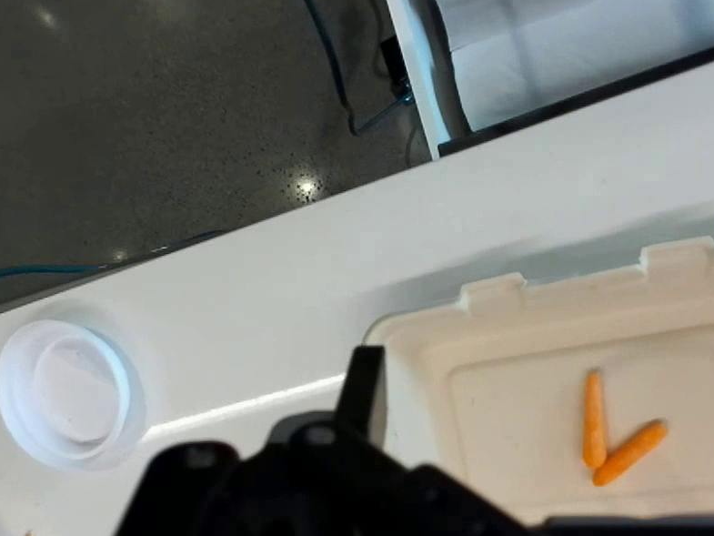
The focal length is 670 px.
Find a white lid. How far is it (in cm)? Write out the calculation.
Location: (63, 380)
Endpoints: (63, 322), (63, 467)
Size in the image = 467 − 322 = 145 px
Real size ≈ 9.4 cm
Depth = focal length × real size / size in the image = 670 × 9.4 / 145 = 43.4 cm
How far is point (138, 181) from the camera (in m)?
1.487
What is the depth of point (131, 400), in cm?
41.1
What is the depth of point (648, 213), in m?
0.321
